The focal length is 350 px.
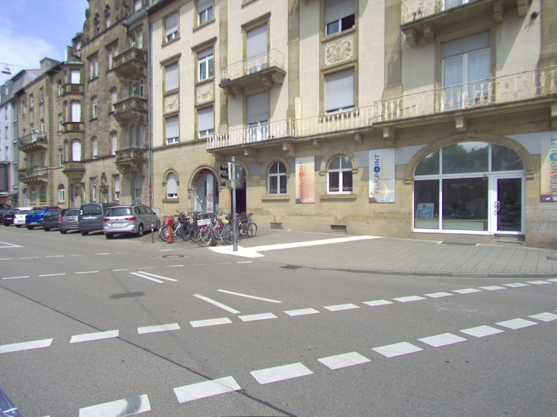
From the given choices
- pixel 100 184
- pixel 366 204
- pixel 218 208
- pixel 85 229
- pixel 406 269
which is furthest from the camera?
pixel 100 184

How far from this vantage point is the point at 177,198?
23.7m

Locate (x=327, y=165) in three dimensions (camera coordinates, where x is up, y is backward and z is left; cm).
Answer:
(201, -1666, -230)

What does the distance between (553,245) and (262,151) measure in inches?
502

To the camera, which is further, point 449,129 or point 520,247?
point 449,129

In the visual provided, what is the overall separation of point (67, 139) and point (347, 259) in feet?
104

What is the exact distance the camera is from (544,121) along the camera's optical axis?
11.8 m

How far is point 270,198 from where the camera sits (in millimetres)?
18493

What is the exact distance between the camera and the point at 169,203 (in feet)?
78.7

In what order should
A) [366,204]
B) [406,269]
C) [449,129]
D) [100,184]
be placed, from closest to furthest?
1. [406,269]
2. [449,129]
3. [366,204]
4. [100,184]

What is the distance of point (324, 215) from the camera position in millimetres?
16639

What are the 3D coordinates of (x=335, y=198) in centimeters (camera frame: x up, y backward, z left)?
(45, -1620, -260)

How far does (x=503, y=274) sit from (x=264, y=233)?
425 inches

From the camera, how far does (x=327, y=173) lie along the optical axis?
54.9 ft

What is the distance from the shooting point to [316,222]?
55.5 feet

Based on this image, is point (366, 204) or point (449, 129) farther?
point (366, 204)

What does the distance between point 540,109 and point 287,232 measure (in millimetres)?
10718

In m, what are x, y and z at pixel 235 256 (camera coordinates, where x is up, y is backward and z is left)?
(-1.54, -11.22, 1.39)

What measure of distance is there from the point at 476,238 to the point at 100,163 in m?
29.0

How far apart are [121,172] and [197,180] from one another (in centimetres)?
812

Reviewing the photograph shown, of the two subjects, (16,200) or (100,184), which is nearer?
(100,184)

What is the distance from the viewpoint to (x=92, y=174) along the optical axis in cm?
3096

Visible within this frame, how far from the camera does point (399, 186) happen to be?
14.6 meters
